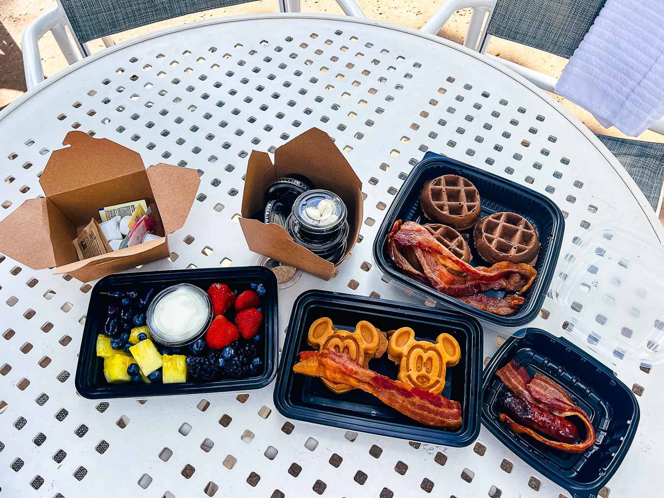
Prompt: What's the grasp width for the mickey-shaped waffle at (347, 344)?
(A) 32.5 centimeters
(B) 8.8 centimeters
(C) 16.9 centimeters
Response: B

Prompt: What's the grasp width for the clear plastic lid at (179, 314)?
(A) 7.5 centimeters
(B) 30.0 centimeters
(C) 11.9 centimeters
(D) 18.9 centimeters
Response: A

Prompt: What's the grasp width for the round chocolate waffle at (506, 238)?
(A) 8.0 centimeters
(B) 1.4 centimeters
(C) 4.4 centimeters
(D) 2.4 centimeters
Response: A

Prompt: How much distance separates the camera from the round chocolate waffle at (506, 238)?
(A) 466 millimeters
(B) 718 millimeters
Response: B

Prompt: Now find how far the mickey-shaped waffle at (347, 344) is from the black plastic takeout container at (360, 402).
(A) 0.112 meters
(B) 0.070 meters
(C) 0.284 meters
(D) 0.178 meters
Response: B

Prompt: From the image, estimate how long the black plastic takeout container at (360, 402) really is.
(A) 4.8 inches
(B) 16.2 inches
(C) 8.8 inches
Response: C

